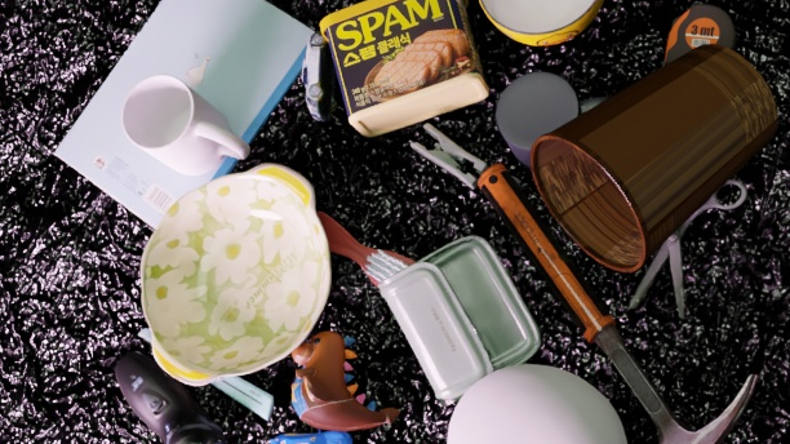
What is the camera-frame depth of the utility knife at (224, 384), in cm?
112.9
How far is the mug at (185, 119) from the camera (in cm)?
112.9
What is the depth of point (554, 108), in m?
1.007
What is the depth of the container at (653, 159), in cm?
97.5
